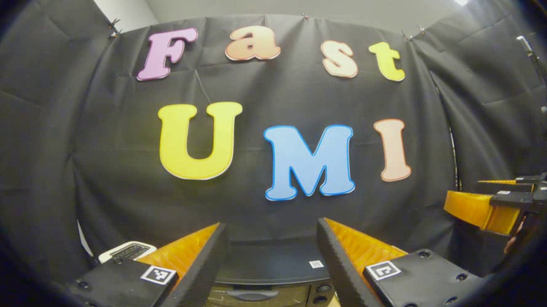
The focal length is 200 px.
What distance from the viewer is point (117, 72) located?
0.707m

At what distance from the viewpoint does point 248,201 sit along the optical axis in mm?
715

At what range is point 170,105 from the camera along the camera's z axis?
2.387 feet

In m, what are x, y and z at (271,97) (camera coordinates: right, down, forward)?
(-0.009, -0.257, 0.768)

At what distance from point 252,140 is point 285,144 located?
13.0 centimetres

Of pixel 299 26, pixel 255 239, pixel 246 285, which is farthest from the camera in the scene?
pixel 299 26

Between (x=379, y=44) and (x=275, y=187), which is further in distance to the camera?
(x=379, y=44)

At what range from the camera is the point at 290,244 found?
70.8cm

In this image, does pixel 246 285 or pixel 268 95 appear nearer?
pixel 246 285

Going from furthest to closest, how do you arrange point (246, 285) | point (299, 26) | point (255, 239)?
point (299, 26), point (255, 239), point (246, 285)

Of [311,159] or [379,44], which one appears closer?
[311,159]

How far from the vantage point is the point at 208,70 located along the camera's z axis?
768 millimetres

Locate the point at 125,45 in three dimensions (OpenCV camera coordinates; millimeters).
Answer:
(-867, -694, 730)

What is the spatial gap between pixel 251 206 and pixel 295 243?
0.252 m

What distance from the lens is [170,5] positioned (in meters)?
1.605

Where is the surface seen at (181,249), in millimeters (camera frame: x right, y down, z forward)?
(-61, 75, 108)

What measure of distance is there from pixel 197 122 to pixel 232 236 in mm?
530

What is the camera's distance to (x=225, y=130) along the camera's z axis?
72.5 centimetres

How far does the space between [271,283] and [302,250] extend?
0.204 m

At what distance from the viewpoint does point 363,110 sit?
79.9 centimetres

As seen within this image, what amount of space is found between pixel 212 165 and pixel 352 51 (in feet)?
3.040

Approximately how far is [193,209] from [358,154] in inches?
27.83

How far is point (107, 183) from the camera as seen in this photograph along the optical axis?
0.627 meters
